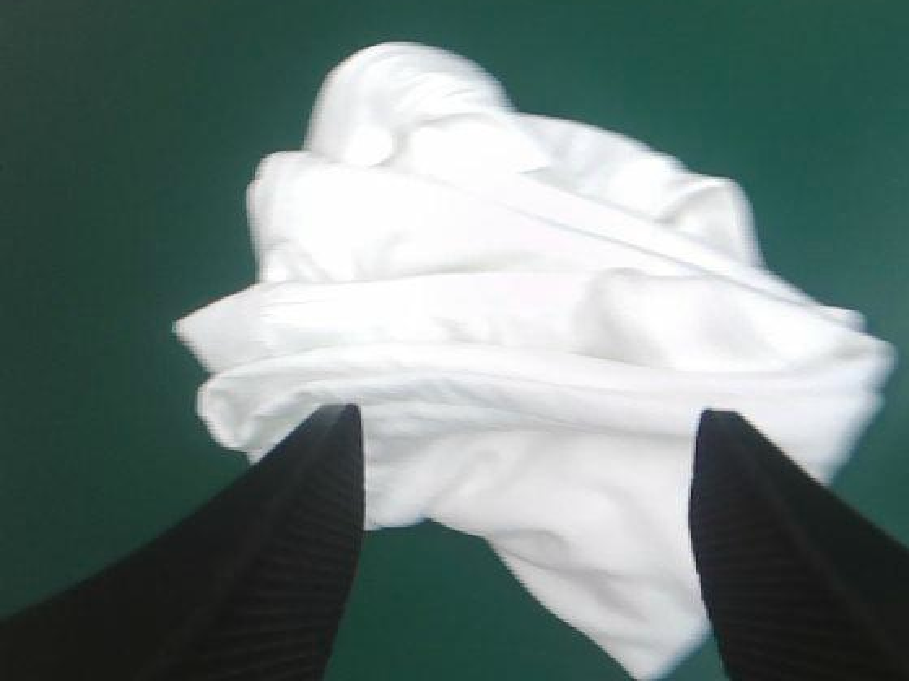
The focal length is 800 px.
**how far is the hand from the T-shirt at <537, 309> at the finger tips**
The gap is 155 mm.

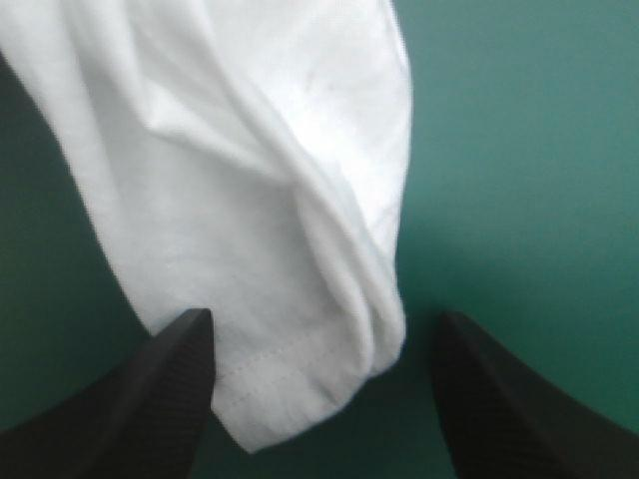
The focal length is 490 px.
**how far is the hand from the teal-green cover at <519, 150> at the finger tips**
The gap is 66 mm.

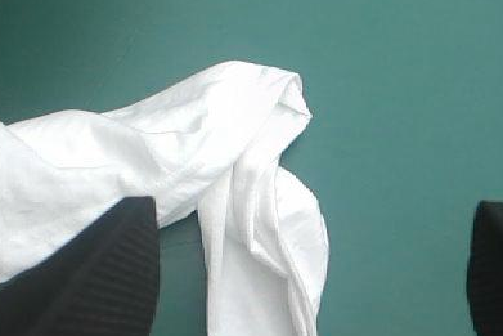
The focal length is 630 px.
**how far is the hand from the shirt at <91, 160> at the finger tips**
The gap is 245 mm.

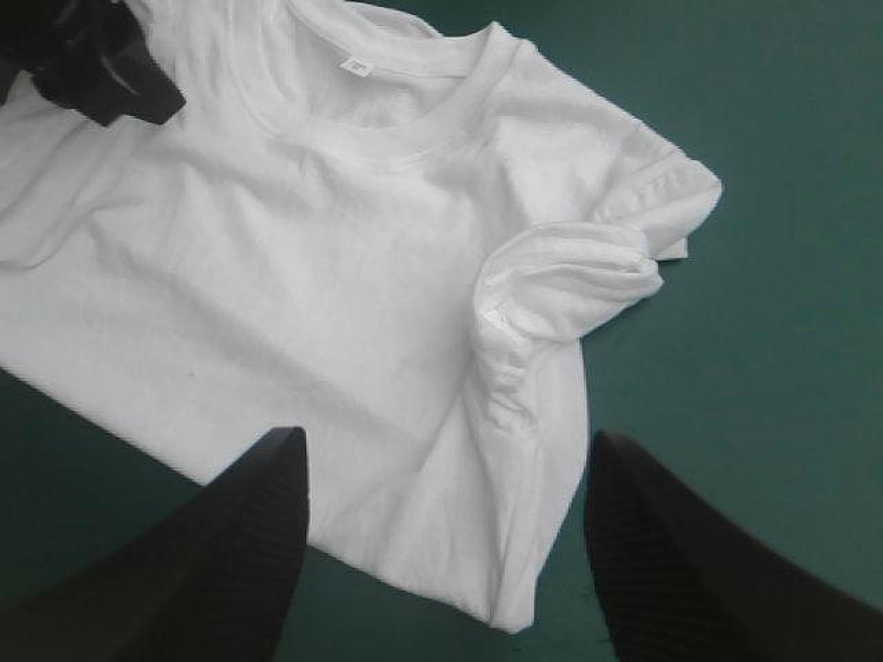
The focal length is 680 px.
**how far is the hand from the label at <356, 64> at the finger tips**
The gap is 339 mm.

